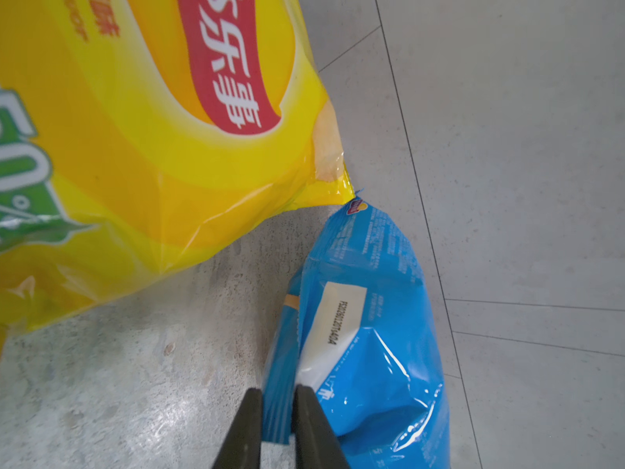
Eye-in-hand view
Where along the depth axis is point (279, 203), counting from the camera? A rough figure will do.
Point (279, 203) sits about 13 centimeters away.
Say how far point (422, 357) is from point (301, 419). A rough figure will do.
It's about 7 centimeters.
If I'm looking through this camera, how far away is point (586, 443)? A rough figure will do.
Approximately 26 centimeters.
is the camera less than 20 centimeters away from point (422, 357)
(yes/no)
Yes
